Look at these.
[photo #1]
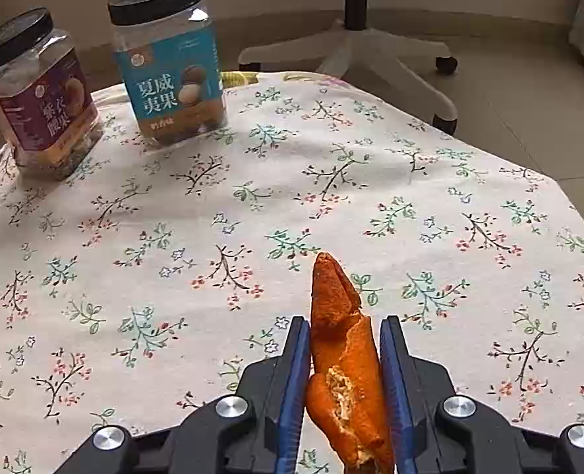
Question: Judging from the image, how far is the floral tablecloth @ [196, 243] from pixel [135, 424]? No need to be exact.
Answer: Around 147 millimeters.

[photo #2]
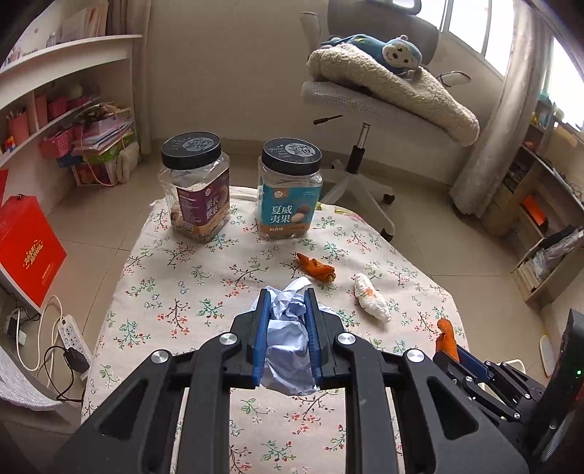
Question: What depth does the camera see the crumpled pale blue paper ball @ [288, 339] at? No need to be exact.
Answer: Around 96 millimeters.

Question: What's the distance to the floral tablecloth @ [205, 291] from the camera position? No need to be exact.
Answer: Around 314 millimeters.

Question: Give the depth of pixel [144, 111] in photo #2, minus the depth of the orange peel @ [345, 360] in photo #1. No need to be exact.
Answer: 747 millimeters.

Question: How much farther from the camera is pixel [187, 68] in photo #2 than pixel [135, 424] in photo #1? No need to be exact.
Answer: 569 millimeters.

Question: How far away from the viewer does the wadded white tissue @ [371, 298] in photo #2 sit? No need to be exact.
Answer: Around 322 millimeters.

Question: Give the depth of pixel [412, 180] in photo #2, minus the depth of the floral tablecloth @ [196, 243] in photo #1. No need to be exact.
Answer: 979 millimeters.

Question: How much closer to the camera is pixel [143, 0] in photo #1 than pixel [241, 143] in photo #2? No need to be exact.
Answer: 857 millimeters.

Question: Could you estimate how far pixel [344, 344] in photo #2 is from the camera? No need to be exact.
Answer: Around 74 millimeters.

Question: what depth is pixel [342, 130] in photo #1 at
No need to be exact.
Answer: Around 397 millimeters.

